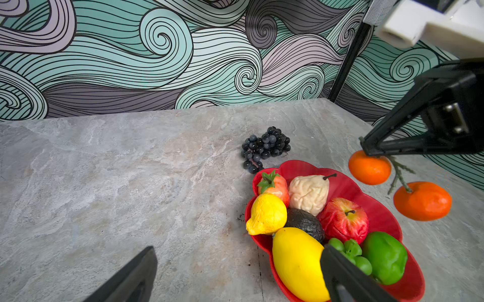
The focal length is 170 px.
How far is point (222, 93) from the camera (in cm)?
64.0
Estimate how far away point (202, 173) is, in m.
0.38
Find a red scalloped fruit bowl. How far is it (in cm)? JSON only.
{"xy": [407, 291], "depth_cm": 21.4}
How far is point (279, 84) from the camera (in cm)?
72.0
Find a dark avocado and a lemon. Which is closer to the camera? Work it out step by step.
Dark avocado: pixel (301, 220), depth ≈ 25.9 cm
Lemon: pixel (268, 219), depth ≈ 22.9 cm
Depths: 22.9 < 25.9
Closer: lemon
